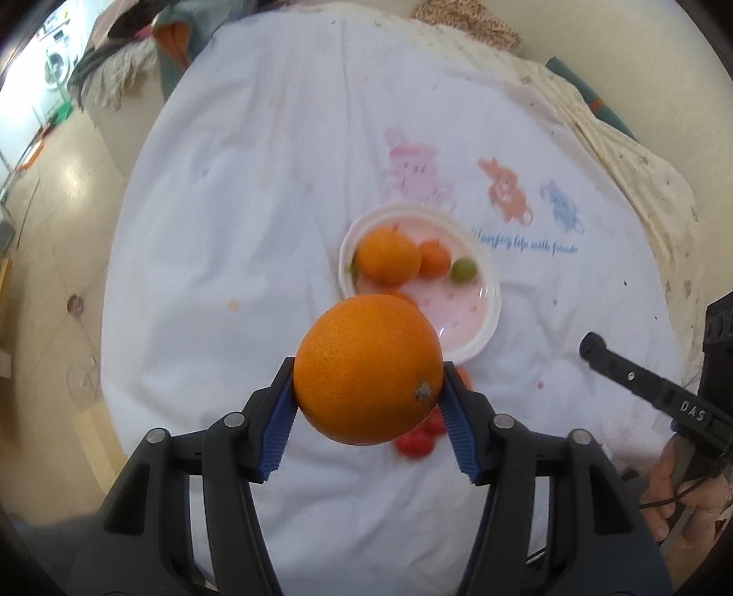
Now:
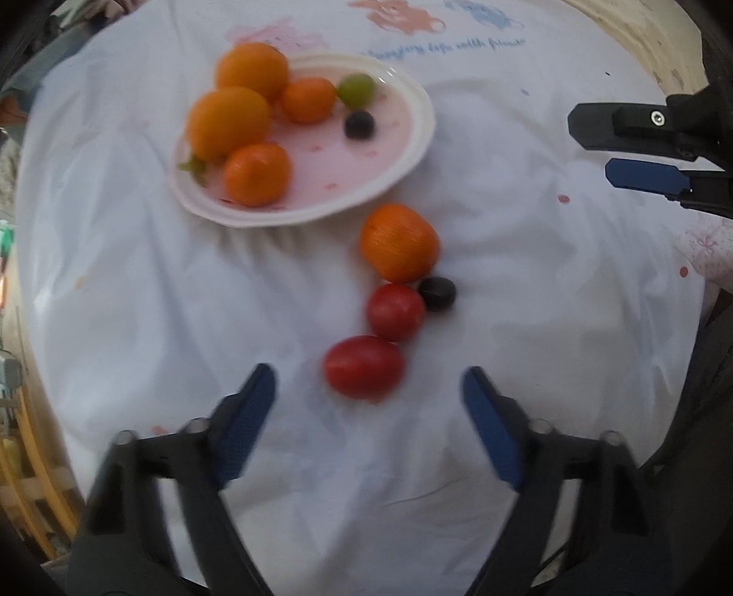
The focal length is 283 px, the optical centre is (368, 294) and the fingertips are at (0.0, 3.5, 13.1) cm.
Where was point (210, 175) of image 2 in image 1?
[360, 284]
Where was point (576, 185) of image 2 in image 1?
[552, 377]
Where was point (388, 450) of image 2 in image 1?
[411, 485]
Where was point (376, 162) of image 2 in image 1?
[456, 331]
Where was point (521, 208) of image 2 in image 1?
[515, 386]
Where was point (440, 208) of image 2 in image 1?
[475, 373]
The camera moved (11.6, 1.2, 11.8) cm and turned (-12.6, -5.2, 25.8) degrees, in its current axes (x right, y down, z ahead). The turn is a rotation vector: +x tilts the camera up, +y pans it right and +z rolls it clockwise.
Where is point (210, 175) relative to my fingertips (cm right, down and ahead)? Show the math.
In image 1: (360, 284)
Lens distortion: too large to triangulate
Depth ≈ 16.6 cm
Right of the camera ≈ -11.2 cm
Down from the camera ≈ -8.4 cm
Offset = (right, down, depth) - fingertips = (-11.2, -8.4, 16.6) - (0.0, 3.5, 13.1) = (-11.2, -11.9, 3.5) cm
Between the fingers? no
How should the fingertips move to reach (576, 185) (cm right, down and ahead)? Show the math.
In image 1: (552, 377)
Lens distortion: too large to triangulate
Depth ≈ 18.0 cm
Right of the camera ≈ 17.9 cm
Down from the camera ≈ -9.3 cm
Offset = (right, down, depth) - fingertips = (17.9, -9.3, 18.0) - (0.0, 3.5, 13.1) = (17.9, -12.8, 4.9) cm
Between the fingers? no
